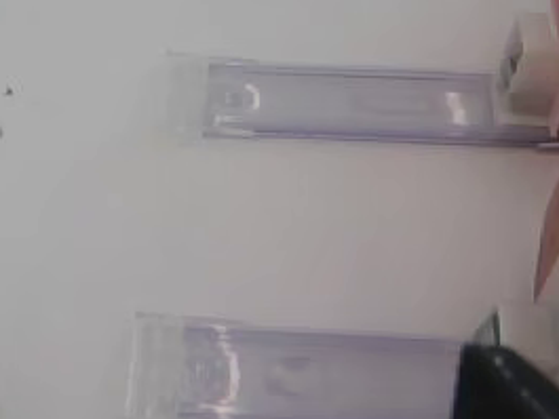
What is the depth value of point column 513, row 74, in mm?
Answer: ~381 millimetres
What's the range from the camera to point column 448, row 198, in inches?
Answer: ~14.7 inches
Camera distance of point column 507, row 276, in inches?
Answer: ~14.1 inches
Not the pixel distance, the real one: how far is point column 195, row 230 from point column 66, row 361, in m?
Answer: ~0.064 metres
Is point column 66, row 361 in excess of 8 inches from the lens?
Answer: yes
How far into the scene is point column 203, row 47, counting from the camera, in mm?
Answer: ~408 millimetres
